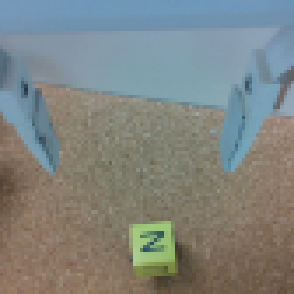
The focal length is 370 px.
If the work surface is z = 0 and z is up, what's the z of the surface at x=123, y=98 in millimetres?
Its height is 0 mm.
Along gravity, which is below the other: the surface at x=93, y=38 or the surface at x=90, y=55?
The surface at x=90, y=55 is lower.
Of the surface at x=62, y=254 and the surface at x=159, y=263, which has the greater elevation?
The surface at x=159, y=263 is higher.
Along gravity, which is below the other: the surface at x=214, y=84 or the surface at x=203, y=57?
It's the surface at x=214, y=84.
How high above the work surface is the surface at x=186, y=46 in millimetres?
It's 68 mm up.
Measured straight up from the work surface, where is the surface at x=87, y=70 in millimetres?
Its height is 24 mm.
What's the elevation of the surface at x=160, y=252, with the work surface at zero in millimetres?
Its height is 67 mm.
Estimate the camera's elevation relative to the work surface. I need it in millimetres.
The camera is at 357 mm.
